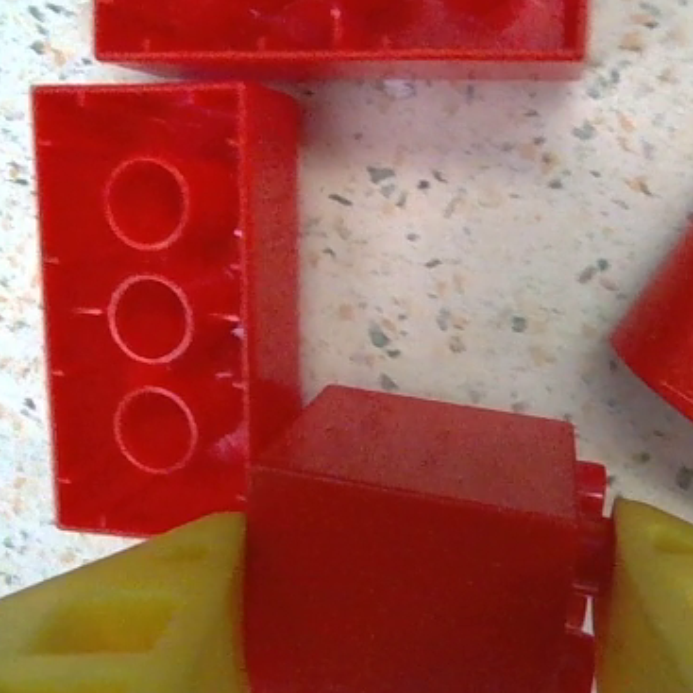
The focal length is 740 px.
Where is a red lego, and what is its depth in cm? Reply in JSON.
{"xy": [169, 182], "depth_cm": 10.6}
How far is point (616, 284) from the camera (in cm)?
11.0
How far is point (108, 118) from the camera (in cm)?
10.4
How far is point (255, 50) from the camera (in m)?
0.10
